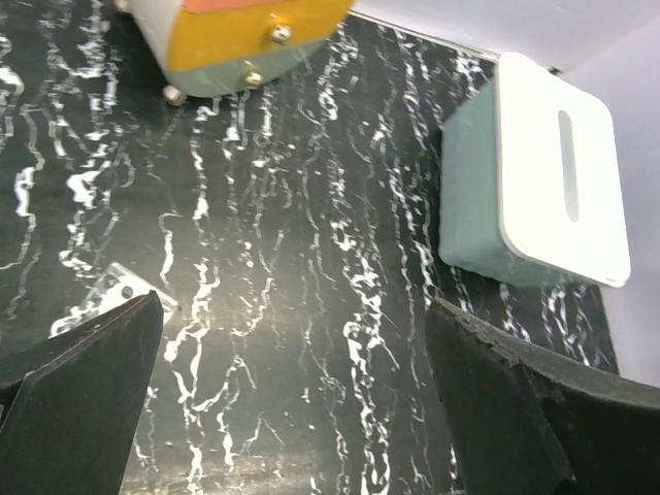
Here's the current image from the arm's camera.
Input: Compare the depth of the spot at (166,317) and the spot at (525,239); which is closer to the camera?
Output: The spot at (166,317)
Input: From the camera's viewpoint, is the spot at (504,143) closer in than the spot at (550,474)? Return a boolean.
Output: False
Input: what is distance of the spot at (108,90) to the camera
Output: ~486 millimetres
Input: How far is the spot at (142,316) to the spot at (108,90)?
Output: ~454 millimetres
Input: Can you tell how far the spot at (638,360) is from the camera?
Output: ~786 millimetres
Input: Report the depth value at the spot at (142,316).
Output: ~128 millimetres
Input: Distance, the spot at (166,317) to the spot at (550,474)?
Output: ~429 millimetres
